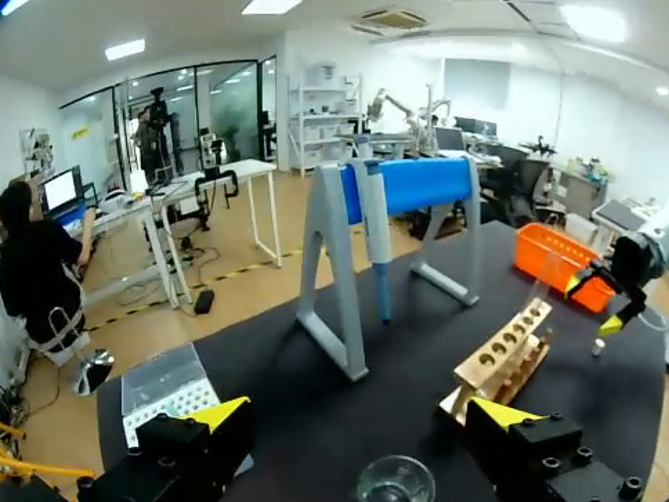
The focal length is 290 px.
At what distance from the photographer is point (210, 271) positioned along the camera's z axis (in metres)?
2.12

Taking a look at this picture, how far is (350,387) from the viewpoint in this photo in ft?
1.21

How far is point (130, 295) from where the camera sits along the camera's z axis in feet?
6.19

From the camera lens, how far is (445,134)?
7.516ft

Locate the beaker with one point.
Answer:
[397,493]

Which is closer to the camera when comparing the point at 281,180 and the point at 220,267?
the point at 220,267

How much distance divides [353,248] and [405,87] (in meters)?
4.59

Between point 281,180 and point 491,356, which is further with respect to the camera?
point 281,180

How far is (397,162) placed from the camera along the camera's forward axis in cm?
36.2

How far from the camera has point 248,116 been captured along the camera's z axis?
5290 mm

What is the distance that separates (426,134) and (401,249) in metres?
1.36

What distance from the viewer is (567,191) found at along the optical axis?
289.0 cm

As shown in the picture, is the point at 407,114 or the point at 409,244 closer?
the point at 409,244

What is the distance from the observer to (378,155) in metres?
5.04

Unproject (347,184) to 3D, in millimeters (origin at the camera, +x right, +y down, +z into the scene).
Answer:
(14, -75, 323)

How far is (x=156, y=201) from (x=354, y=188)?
1.47 meters

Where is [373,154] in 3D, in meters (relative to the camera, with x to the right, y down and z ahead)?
(0.648, -1.684, 4.856)

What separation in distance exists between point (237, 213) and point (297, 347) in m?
3.03
